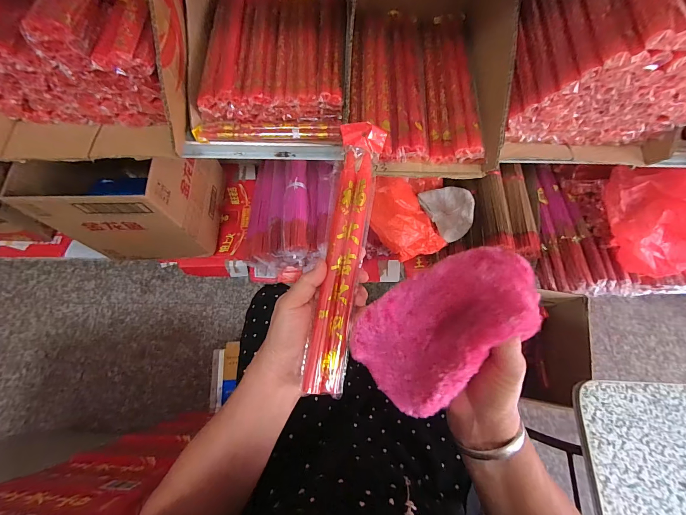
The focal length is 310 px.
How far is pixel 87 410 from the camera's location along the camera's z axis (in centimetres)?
112.3

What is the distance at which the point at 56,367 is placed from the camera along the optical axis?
1272 millimetres

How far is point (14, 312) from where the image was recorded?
4.762ft

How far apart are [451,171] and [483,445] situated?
43.9 cm

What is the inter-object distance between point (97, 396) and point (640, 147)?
1737 millimetres

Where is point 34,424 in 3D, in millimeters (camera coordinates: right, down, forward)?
(-1179, 636, 1181)

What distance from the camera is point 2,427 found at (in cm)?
127.4

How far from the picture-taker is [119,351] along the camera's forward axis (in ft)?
4.017

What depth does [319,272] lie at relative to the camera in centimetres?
30.3

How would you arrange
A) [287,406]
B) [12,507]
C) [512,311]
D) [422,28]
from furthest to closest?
[422,28], [12,507], [287,406], [512,311]

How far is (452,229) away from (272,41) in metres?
0.652

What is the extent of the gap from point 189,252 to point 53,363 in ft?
2.973

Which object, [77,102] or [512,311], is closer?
[512,311]

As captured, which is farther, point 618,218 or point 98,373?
point 98,373

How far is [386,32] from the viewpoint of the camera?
23.70 inches

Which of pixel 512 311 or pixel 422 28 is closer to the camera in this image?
pixel 512 311

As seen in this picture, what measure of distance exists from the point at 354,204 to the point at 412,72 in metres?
0.394

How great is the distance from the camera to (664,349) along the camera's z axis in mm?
1125

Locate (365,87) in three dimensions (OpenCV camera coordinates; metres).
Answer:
(0.041, -0.309, 0.560)

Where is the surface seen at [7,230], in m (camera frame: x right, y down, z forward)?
(-1.295, -0.105, 1.192)

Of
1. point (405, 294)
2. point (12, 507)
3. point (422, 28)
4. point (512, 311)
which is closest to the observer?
point (512, 311)

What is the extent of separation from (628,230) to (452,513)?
2.807 feet

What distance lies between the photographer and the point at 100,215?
813 millimetres
